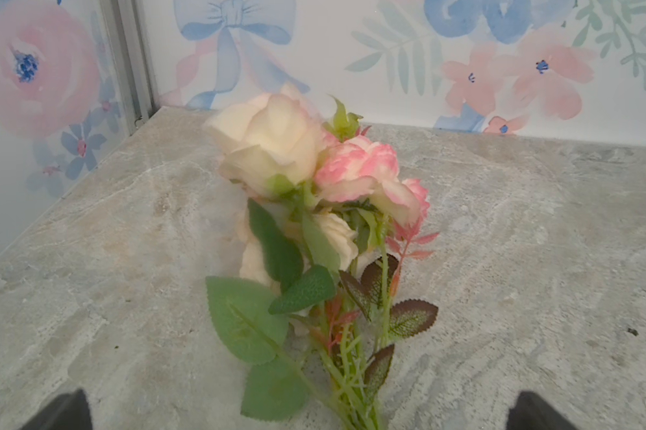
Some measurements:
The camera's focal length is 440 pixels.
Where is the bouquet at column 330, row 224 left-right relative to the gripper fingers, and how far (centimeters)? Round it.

right 2

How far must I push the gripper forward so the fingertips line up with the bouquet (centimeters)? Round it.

14

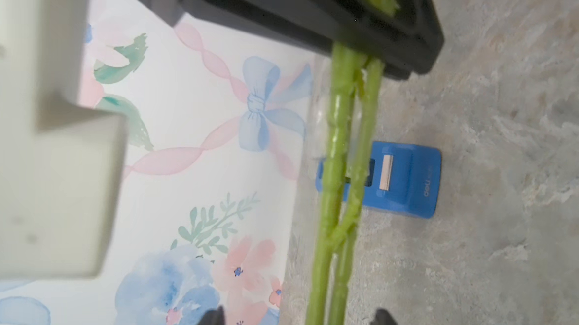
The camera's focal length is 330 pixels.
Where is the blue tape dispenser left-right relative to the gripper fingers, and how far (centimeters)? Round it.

right 8

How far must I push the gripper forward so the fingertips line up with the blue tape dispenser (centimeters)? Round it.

14

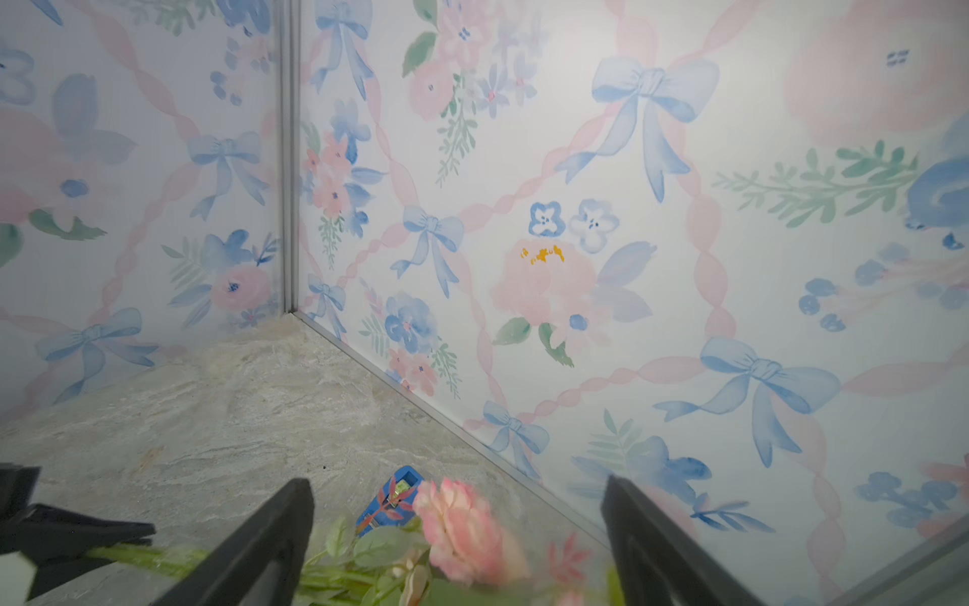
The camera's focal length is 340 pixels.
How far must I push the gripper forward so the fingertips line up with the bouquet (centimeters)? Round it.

4

